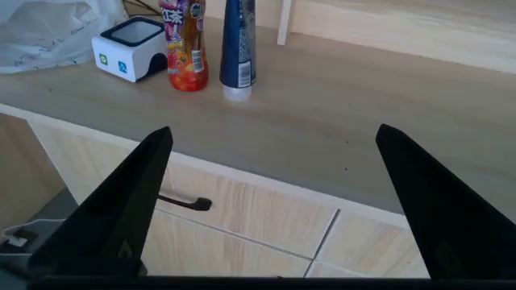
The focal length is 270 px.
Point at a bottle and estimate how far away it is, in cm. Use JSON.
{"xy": [181, 11], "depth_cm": 35.3}
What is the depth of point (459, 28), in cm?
56.4
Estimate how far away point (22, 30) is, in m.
0.56
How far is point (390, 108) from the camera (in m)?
0.47
